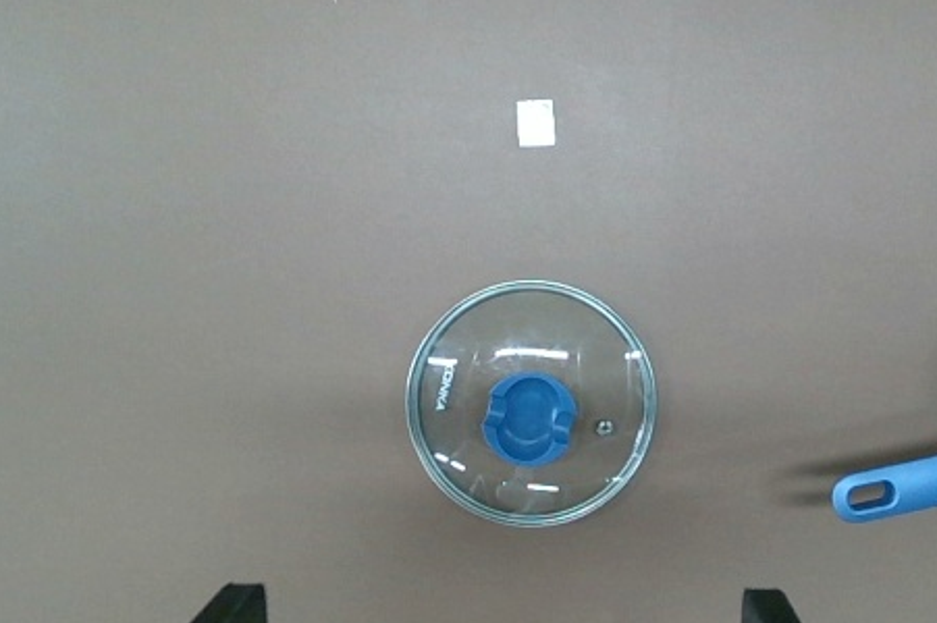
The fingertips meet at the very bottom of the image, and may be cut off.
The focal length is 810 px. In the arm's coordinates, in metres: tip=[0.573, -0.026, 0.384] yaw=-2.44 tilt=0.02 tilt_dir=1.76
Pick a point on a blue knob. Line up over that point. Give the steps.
Blue knob: at (532, 405)
Spot straight below the gripper: (549, 330)
Offset right in the image ≈ -0.012 m
Offset up in the image ≈ -0.048 m
Image right, in the arm's axes = (cos(yaw), sin(yaw)) = (cos(-2.44), sin(-2.44)) = (-0.764, -0.645)
Image up, in the arm's axes = (-sin(yaw), cos(yaw)) = (0.645, -0.764)
Move = offset right * image right + offset up * image up = -0.012 * (-0.764, -0.645) + (-0.048) * (0.645, -0.764) = (-0.022, 0.044) m
New position = tip + move = (0.573, -0.026) + (-0.022, 0.044) = (0.551, 0.018) m
Length of the move = sqrt((-0.022)^2 + 0.044^2) = 0.049 m
Lined up before moving (within 0.02 m)? 0.049 >= 0.02, so no
